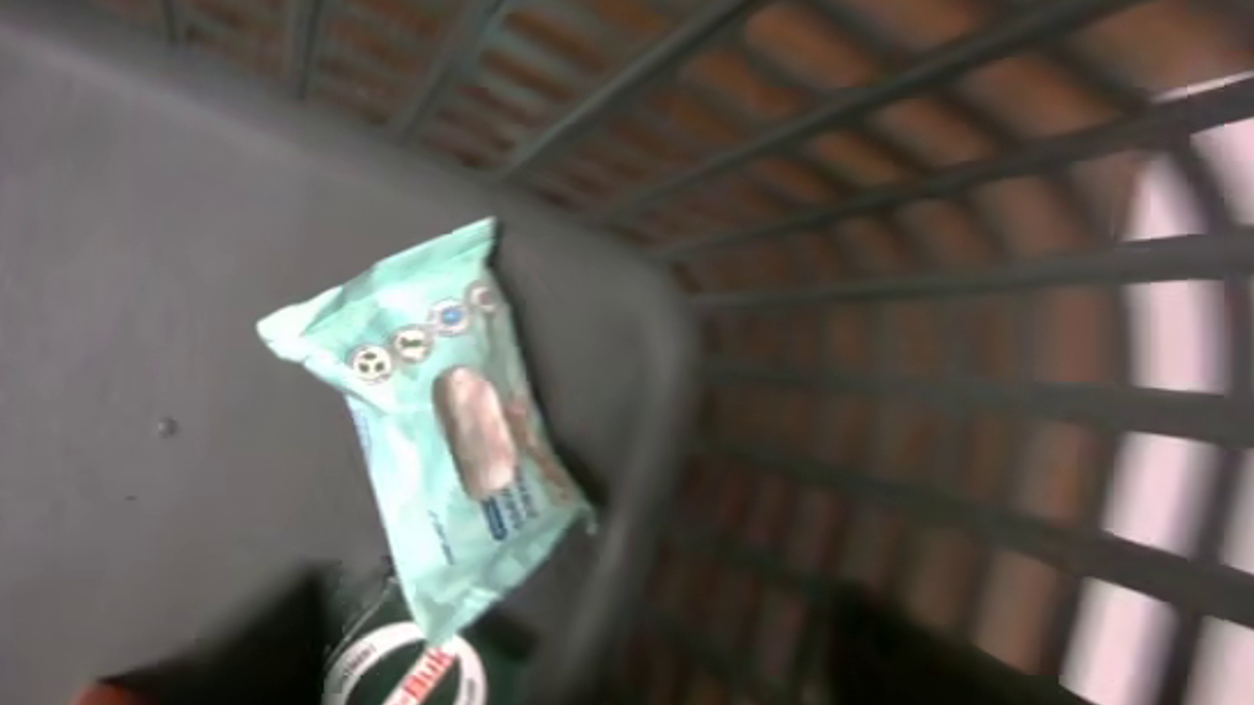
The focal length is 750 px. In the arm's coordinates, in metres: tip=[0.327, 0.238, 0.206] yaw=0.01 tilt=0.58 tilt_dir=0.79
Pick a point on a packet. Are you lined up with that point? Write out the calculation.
Packet: pixel (403, 338)
Going straight down, the gripper lands at: (381, 424)
Gap right in the image ≈ 0.008 m
Gap up in the image ≈ 0.030 m
Image right, in the arm's axes = (cos(yaw), sin(yaw)) = (cos(0.01), sin(0.01)) = (1.000, 0.010)
Image up, in the arm's axes = (-sin(yaw), cos(yaw)) = (-0.010, 1.000)
Move = gap right · image right + gap up · image up = 0.008 · (1.000, 0.010) + 0.030 · (-0.010, 1.000) = (0.008, 0.030) m
Goal = tip + move = (0.327, 0.238) + (0.008, 0.030) = (0.335, 0.268) m
Distance to move = √(0.008² + 0.030²) = 0.031 m
Lined up (within 0.02 m)? 0.031 ≥ 0.02, so no
